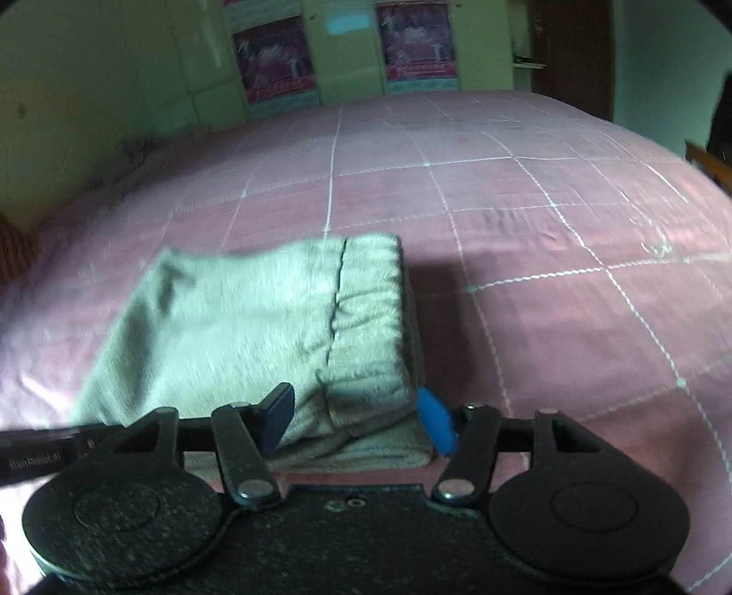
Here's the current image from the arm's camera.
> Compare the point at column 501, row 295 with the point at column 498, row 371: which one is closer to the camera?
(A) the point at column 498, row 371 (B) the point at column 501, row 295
A
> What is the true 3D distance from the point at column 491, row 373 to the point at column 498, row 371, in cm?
0.6 centimetres
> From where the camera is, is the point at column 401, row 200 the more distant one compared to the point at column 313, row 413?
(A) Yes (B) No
A
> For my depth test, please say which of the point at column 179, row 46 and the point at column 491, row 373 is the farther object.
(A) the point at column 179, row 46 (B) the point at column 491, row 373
A
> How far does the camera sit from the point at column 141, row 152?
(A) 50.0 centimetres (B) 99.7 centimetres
B
